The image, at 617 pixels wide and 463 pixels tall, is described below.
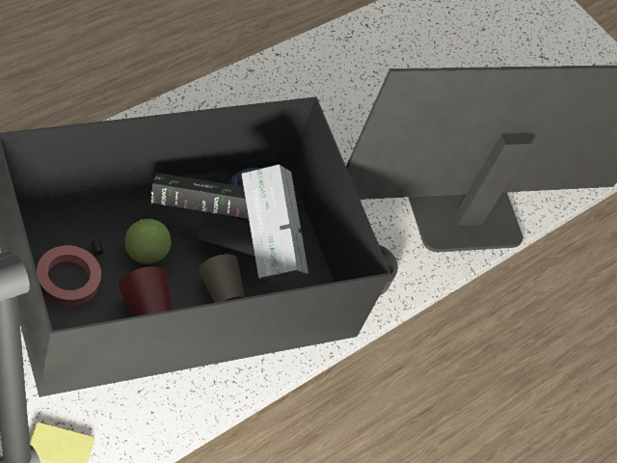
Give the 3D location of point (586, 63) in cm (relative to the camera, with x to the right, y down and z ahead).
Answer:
(63.7, -38.5, 309.2)

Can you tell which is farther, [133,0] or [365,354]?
[133,0]

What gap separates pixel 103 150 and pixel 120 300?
0.273 m

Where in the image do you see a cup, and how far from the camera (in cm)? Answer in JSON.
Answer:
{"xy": [146, 291], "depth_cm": 236.7}

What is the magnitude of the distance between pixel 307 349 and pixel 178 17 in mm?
1819

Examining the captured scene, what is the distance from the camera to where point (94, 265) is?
2.437 m

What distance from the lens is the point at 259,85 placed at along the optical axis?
9.225ft

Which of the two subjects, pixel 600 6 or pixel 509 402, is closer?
pixel 509 402

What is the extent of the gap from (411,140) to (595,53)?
33.11 inches

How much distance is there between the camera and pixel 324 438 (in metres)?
3.365

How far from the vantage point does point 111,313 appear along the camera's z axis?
2.418m

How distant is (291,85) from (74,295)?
28.23 inches

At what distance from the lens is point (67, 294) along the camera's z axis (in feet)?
7.842

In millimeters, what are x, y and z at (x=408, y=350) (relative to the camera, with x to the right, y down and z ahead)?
(264, 315, 3573)

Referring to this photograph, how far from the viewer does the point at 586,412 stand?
3.601m

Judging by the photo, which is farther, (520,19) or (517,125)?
(520,19)

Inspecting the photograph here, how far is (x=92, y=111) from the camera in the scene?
12.340ft

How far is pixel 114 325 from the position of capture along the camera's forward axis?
7.113 ft

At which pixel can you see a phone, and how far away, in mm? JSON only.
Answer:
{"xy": [227, 233], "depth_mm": 2512}
